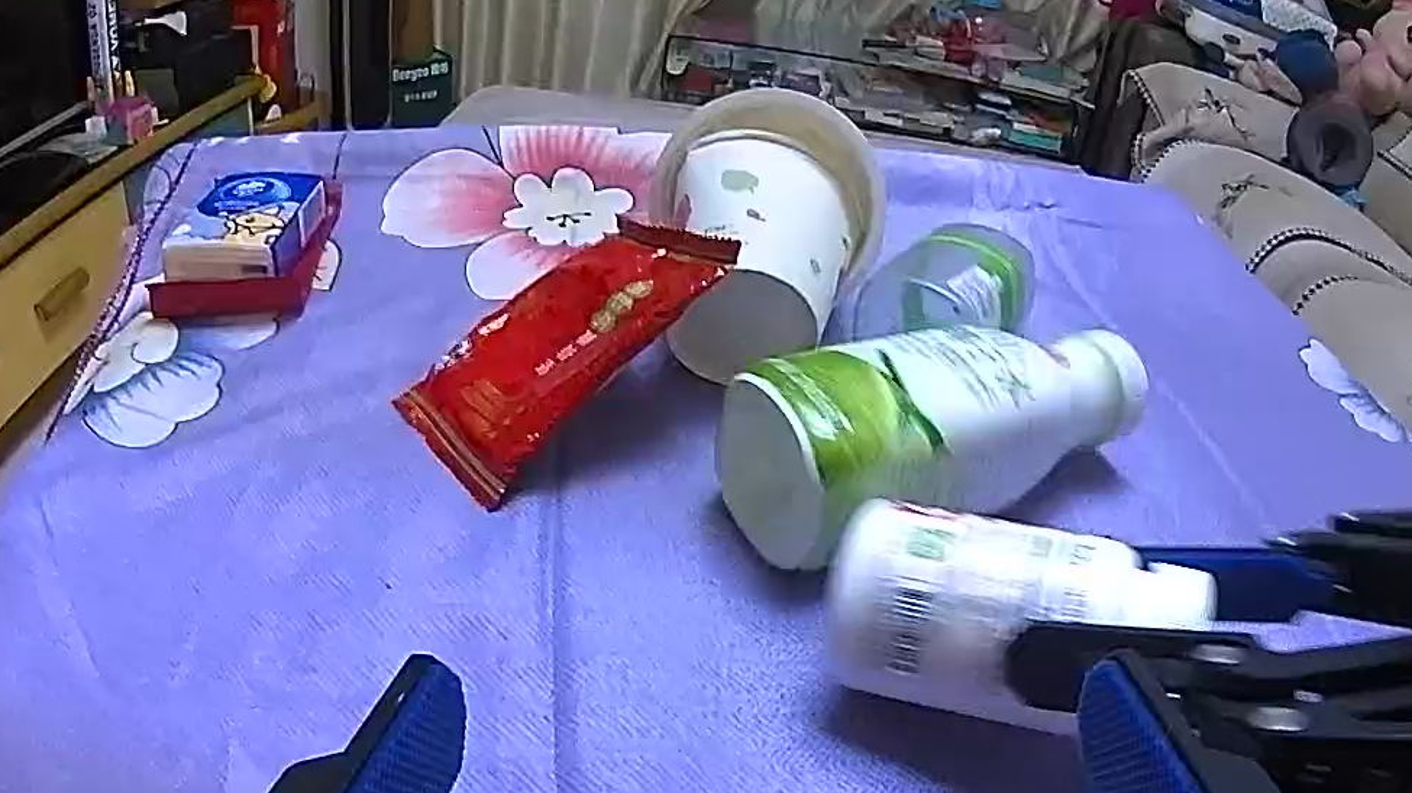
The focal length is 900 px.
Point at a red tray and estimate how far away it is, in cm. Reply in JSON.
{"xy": [219, 300], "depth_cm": 30.2}
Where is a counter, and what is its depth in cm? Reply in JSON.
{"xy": [219, 644], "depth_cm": 19.3}
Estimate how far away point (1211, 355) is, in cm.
39.0
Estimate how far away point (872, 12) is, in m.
2.61
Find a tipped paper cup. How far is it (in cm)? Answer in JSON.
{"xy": [769, 225], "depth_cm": 29.5}
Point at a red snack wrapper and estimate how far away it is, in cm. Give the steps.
Pixel: (565, 353)
Edges: (440, 459), (689, 231)
Apparent span = √((689 − 440)² + (459 − 231)²) = 338 px
True span ≈ 10.8 cm
Distance from the camera = focal length × true span ÷ apparent span = 900 × 10.8 ÷ 338 = 28.8 cm
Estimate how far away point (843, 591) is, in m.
0.19
